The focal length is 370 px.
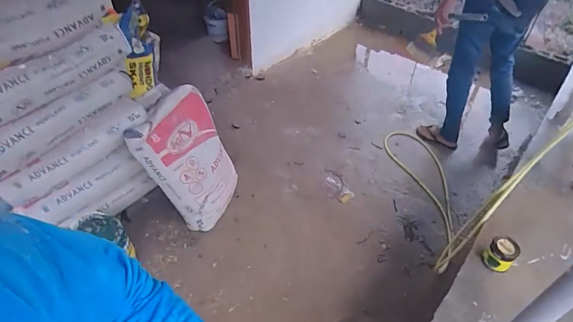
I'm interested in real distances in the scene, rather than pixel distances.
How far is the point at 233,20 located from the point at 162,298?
7.353 feet

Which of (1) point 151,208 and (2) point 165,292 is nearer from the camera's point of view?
(2) point 165,292

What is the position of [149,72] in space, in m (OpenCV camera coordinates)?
(-0.549, -0.355, 1.545)

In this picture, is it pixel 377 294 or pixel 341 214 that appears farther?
pixel 341 214

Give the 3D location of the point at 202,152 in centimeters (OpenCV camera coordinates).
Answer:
(-34.2, -3.4, 156.2)

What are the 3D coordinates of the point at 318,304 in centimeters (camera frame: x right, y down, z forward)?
(12.7, 55.6, 142.3)

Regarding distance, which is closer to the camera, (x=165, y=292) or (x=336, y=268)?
(x=165, y=292)

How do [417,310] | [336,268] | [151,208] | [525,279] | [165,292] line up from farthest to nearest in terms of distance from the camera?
[151,208] > [336,268] > [417,310] > [525,279] > [165,292]

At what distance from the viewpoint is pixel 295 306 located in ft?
4.668

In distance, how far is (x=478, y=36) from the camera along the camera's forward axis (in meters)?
1.623

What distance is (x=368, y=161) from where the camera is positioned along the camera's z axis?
6.754 feet

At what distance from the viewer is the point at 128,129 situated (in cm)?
137.1

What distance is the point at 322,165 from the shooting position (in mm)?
1995

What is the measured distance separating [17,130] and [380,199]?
1.464 m

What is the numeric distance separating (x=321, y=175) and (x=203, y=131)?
0.667 metres

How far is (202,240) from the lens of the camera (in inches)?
64.44

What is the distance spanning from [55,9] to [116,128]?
422 millimetres

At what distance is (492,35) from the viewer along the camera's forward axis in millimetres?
1610

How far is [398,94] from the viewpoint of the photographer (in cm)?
247.0

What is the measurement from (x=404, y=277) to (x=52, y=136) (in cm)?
136.7

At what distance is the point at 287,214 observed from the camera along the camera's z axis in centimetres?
175.4

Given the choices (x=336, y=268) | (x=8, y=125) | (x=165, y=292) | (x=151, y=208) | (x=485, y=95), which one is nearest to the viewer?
(x=165, y=292)

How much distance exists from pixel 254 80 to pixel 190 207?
3.863 feet
